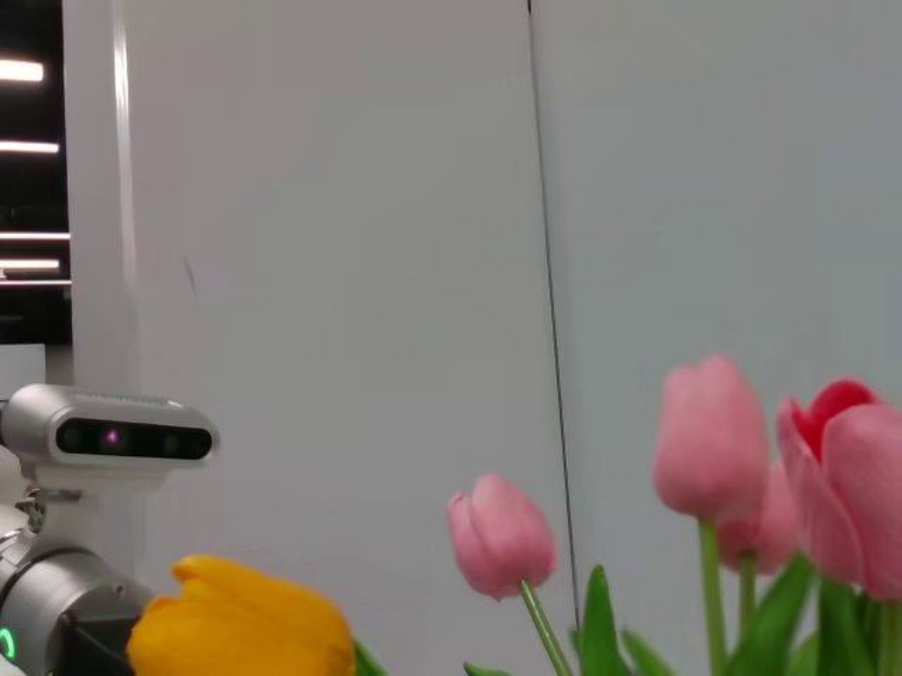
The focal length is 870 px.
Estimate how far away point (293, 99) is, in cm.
75.2
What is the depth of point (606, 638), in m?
0.252
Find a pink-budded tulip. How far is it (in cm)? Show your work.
Location: (502, 538)
Edge pixels: (475, 488), (521, 581)
Span in the image = sqrt((521 - 475)**2 + (581 - 488)**2) = 104 px
Real span ~ 4.0 cm
Depth = focal length * real span / span in the image = 870 * 4.0 / 104 = 33.5 cm
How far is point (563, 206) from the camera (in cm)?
87.2
